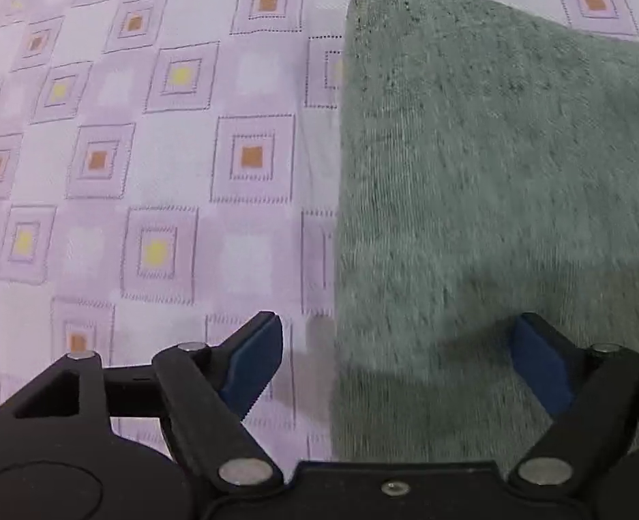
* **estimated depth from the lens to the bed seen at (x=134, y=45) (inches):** 9.3
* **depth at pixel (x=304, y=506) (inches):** 2.4
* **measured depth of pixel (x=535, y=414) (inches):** 5.6
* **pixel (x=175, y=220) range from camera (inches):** 8.0
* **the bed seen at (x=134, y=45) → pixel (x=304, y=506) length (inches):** 9.5
